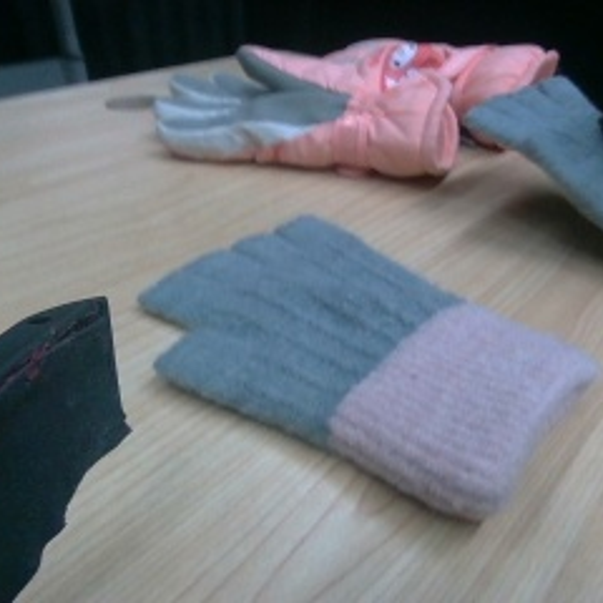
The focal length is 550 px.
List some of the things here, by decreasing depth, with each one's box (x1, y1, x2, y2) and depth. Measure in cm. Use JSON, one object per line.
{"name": "pink and gray padded glove", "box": [239, 38, 558, 118], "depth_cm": 36.4}
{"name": "pink and gray padded glove", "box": [153, 68, 457, 176], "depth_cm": 30.4}

